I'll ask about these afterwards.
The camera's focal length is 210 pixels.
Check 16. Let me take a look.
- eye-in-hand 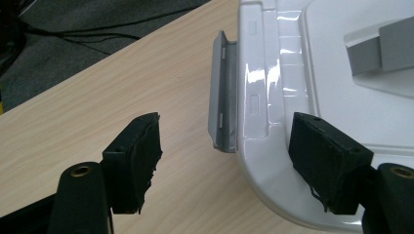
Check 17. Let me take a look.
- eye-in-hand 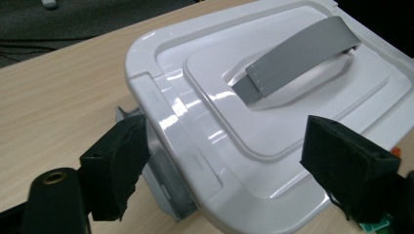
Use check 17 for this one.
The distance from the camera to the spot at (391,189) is 6.5 cm.
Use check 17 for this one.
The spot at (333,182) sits 7.5 cm from the camera.
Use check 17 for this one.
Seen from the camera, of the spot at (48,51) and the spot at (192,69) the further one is the spot at (48,51).
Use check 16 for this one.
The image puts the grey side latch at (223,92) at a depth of 14.5 cm.
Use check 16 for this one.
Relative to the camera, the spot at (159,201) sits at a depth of 22.5 cm.
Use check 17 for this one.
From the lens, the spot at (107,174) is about 6.4 cm away.
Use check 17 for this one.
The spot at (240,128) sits 12.7 cm from the camera.
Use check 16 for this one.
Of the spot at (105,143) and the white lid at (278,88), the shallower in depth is the white lid at (278,88).
